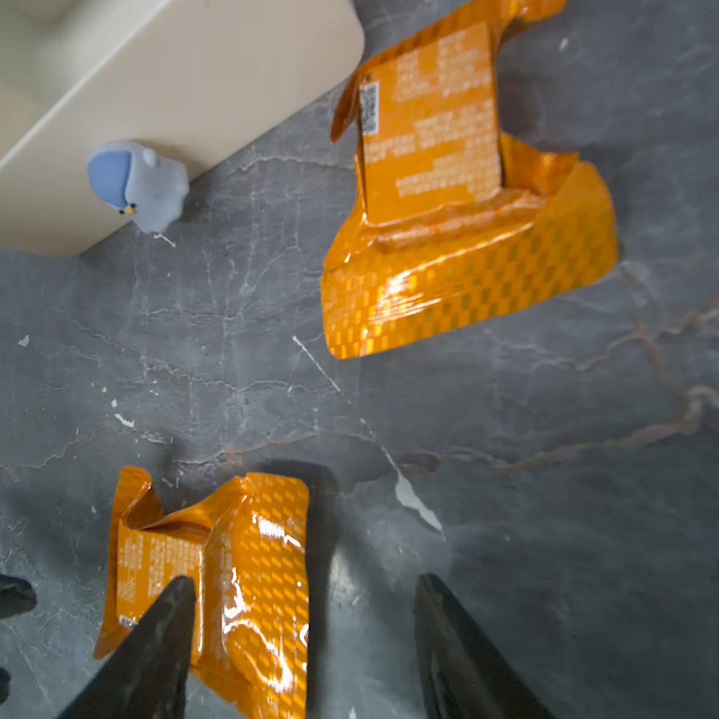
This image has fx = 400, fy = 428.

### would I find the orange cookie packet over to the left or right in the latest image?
right

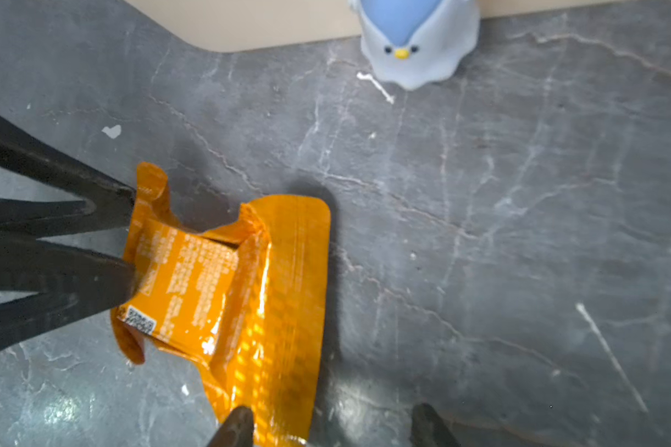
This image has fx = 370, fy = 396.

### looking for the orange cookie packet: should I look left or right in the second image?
left

